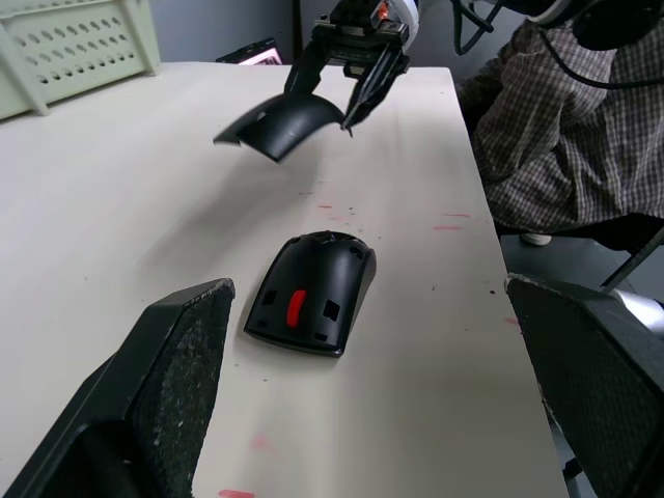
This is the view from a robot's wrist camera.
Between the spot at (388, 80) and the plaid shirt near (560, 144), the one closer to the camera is the spot at (388, 80).
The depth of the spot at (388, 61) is 12.5 inches.
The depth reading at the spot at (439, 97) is 23.6 inches.
